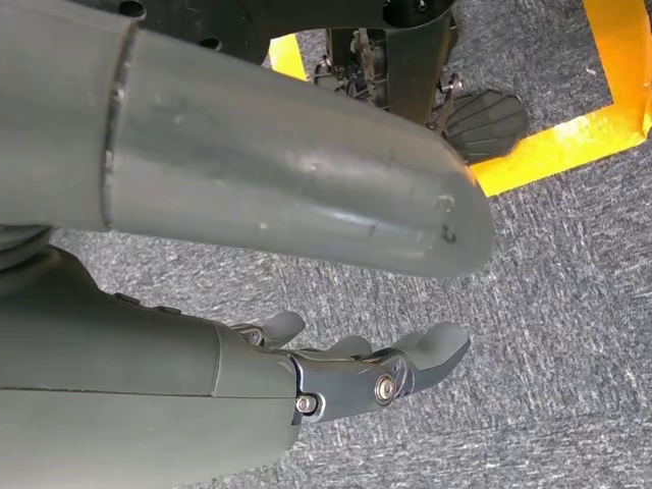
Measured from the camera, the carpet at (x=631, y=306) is 53.0 centimeters away.
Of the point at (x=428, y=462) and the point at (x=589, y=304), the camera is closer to the point at (x=589, y=304).
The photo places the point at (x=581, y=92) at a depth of 56.9 centimeters.
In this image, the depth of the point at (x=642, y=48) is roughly 53.4 centimeters.
